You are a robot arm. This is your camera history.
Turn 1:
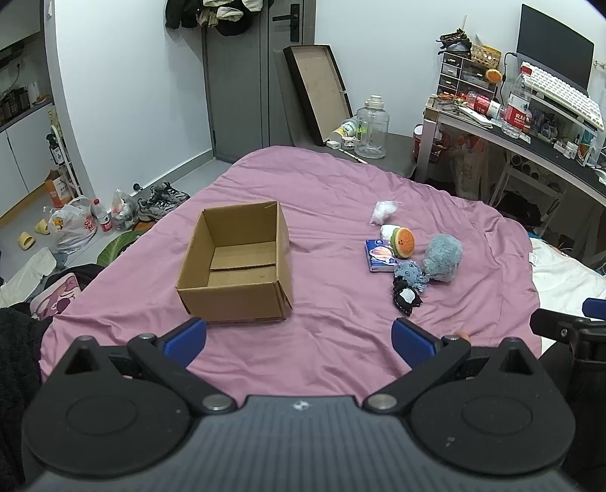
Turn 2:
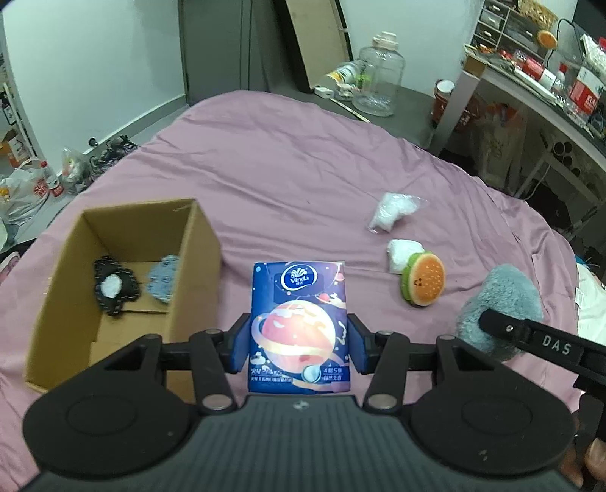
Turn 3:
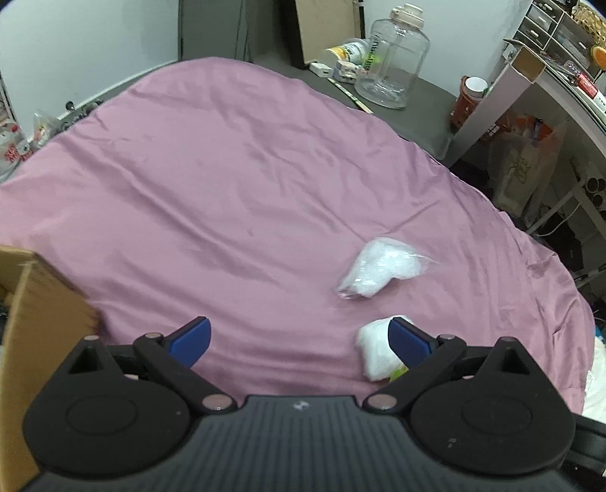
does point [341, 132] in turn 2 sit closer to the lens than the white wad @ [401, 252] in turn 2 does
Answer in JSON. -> {"result": false}
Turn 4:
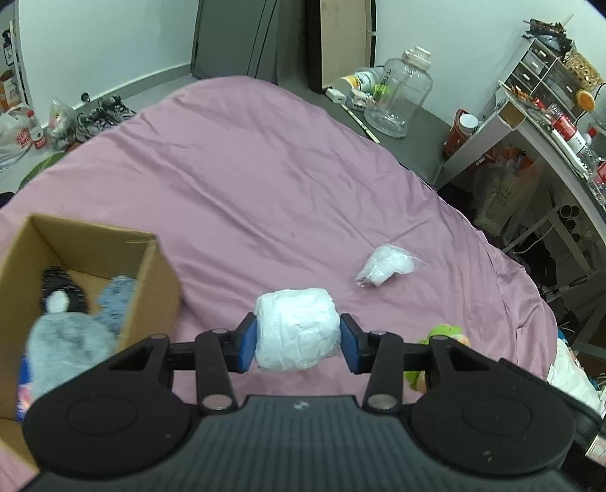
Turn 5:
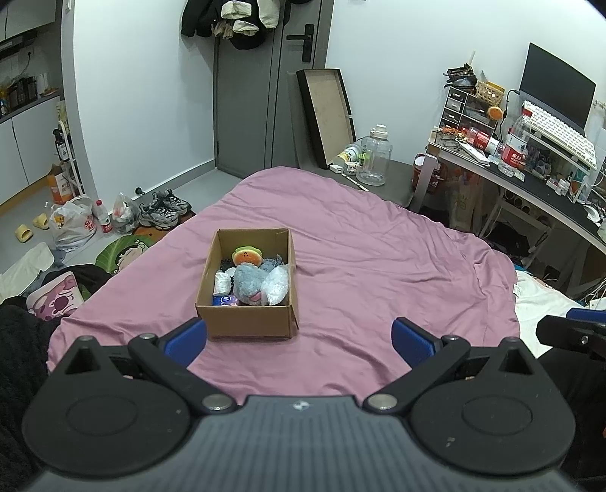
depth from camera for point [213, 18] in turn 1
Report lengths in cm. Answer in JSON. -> {"result_cm": 100.3}
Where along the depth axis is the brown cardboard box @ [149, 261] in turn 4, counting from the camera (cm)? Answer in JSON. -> {"result_cm": 18.0}
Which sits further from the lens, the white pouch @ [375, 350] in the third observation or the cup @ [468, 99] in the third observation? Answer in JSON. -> {"result": "cup"}
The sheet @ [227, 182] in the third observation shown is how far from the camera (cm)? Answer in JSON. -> {"result_cm": 27.5}
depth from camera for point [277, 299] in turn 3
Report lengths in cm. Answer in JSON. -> {"result_cm": 22.2}
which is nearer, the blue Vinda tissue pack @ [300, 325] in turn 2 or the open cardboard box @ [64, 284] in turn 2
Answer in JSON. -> {"result": "blue Vinda tissue pack"}
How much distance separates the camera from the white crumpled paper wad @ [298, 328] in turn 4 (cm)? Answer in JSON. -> {"result_cm": 13.0}
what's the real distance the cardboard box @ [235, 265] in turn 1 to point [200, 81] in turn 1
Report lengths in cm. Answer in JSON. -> {"result_cm": 155.9}
